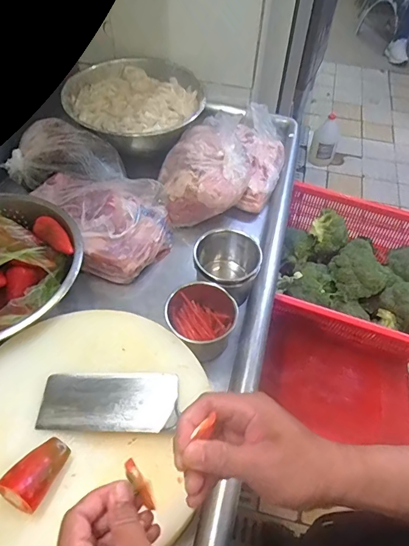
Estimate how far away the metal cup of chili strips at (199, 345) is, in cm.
69.3
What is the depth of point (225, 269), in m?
0.690
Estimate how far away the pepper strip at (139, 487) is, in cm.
34.7
